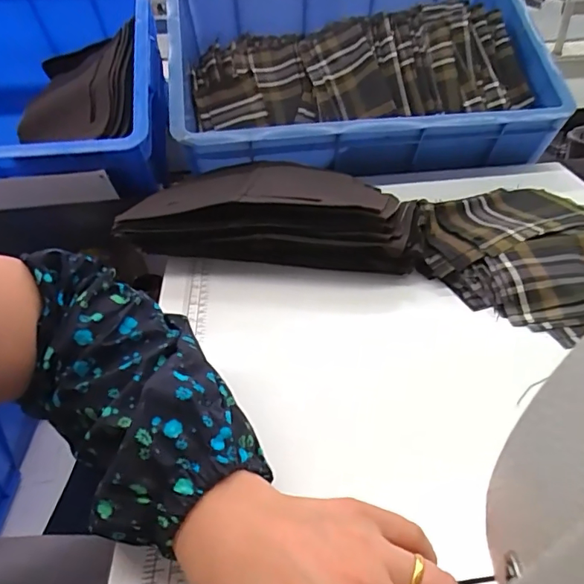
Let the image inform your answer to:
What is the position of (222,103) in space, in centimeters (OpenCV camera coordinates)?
(-9.3, -25.6, 66.7)

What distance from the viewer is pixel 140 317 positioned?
1.117ft

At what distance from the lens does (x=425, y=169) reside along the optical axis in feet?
2.21

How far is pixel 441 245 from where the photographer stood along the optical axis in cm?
47.3

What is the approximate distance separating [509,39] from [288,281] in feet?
1.86

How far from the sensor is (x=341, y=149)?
0.64 metres

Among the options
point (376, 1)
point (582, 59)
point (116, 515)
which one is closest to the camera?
point (116, 515)

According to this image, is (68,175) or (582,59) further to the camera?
(582,59)

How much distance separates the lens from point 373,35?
0.67 meters

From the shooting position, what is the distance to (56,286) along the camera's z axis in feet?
1.06

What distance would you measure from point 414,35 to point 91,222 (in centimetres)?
52.6

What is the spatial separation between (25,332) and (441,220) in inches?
15.43

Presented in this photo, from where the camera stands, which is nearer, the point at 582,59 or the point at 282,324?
the point at 282,324

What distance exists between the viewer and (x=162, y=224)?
472mm

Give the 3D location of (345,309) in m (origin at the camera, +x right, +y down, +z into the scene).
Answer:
(0.051, 0.017, 0.441)

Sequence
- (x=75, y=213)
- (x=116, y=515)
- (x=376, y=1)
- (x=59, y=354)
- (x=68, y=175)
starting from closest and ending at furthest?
(x=116, y=515), (x=59, y=354), (x=68, y=175), (x=75, y=213), (x=376, y=1)

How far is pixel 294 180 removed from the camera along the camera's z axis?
0.57 meters

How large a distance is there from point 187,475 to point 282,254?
0.897 feet

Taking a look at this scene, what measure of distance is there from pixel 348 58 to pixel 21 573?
2.267 feet

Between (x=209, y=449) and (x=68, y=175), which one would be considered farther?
(x=68, y=175)

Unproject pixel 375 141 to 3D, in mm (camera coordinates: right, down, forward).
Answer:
(112, -199, 635)

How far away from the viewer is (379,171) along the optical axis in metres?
0.69

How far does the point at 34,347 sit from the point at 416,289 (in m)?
0.33
